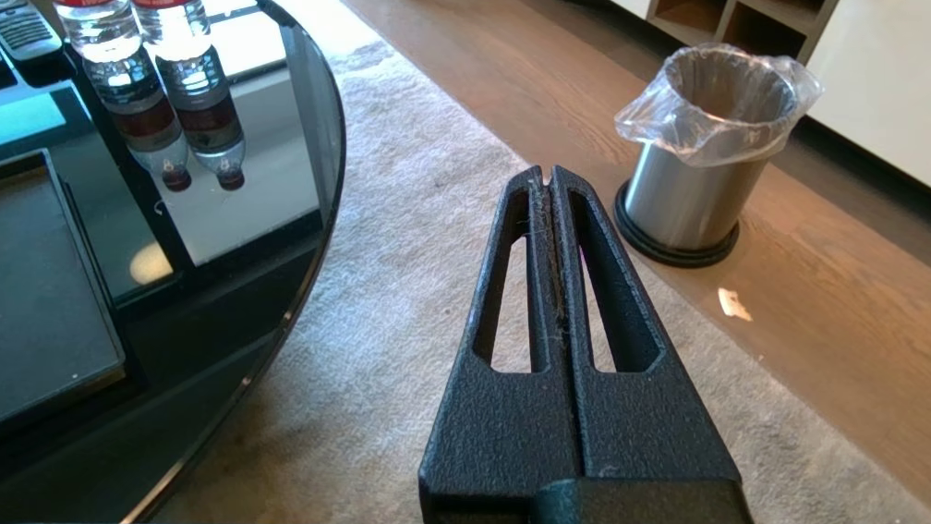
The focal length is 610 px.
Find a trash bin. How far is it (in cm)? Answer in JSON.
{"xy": [668, 213], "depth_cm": 100.0}
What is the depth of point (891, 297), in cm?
102.6
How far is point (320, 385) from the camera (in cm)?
85.6
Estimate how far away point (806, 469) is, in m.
0.816
